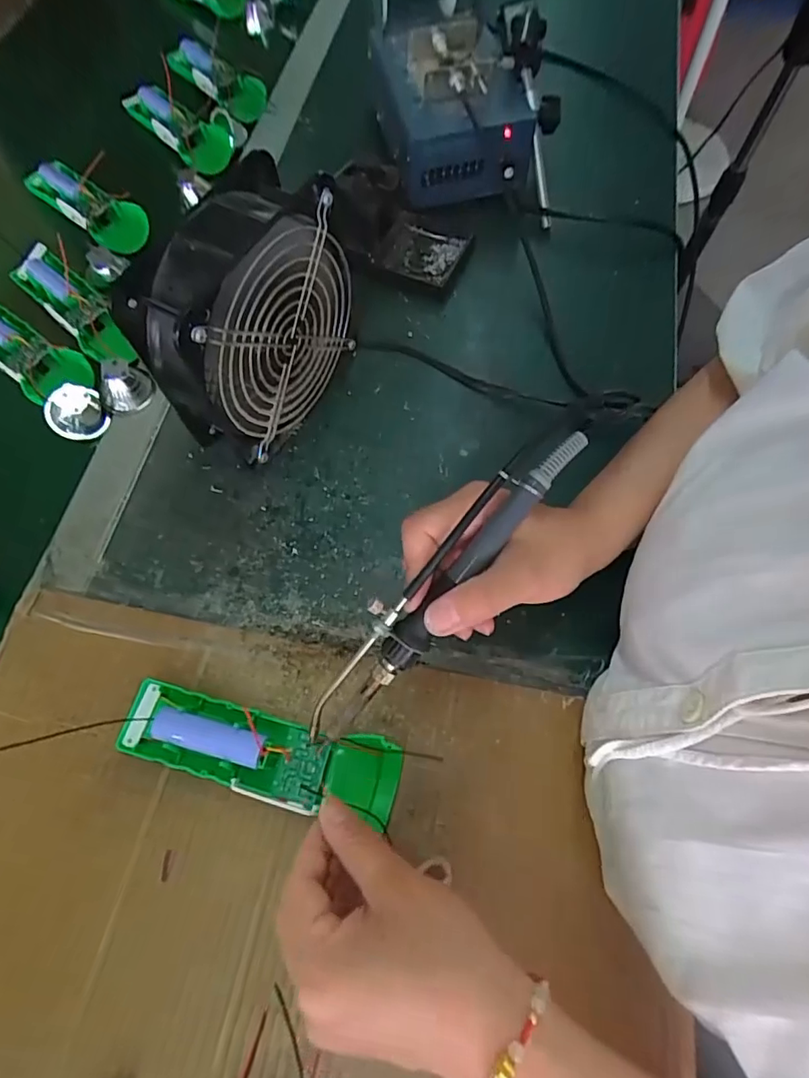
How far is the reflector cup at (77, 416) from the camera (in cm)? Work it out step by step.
Opposite edges: (43, 415), (110, 415)
Actual size across the view ≈ 5.1 cm
Size in the image = 110 − 43 = 67 px
Focal length ≈ 540 px
Distance from the camera = focal length × actual size ÷ size in the image = 540 × 5.1 ÷ 67 = 41.1 cm
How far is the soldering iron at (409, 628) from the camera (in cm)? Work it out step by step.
Opposite edges: (586, 433), (310, 727)
Actual size across the view ≈ 20.0 cm
Size in the image = √((586 − 310)² + (727 − 433)²) = 403 px
Distance from the camera = focal length × actual size ÷ size in the image = 540 × 20.0 ÷ 403 = 26.8 cm
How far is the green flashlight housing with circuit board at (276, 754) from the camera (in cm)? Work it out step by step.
Opposite edges: (122, 724), (397, 795)
Actual size across the view ≈ 15.8 cm
Size in the image = √((397 − 122)² + (795 − 724)²) = 284 px
Distance from the camera = focal length × actual size ÷ size in the image = 540 × 15.8 ÷ 284 = 30.0 cm
